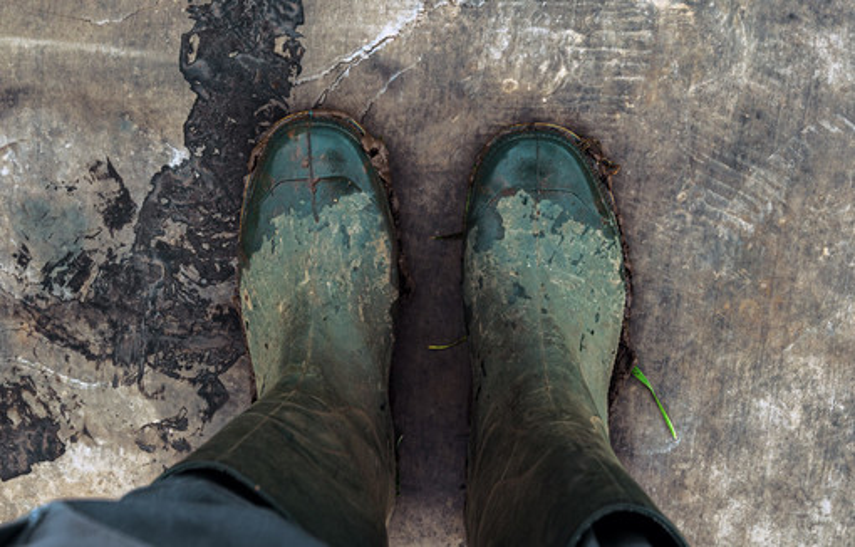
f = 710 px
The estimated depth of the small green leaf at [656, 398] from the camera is 20.8 in.
